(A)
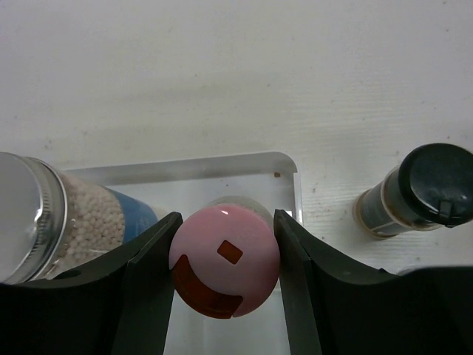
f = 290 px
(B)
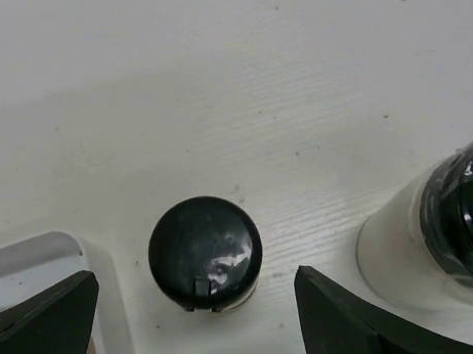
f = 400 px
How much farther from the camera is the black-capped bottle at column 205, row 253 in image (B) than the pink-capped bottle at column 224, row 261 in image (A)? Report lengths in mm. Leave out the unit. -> 31
